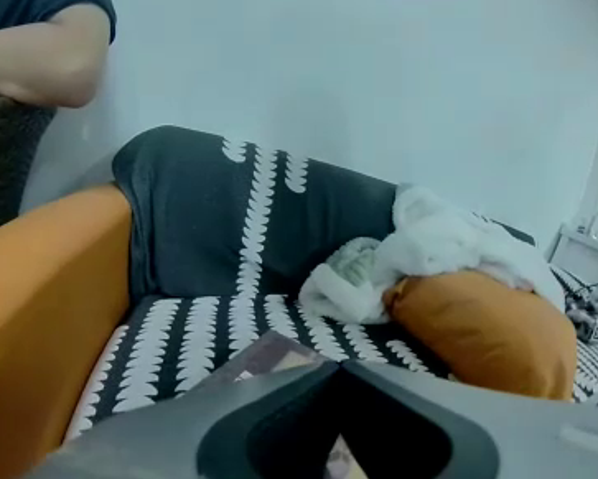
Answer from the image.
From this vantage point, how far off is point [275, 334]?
333mm.
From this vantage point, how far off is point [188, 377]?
259mm.
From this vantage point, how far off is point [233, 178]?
448mm.
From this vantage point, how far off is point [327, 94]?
494mm.
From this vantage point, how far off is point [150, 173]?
400mm.
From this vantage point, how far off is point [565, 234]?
991mm.
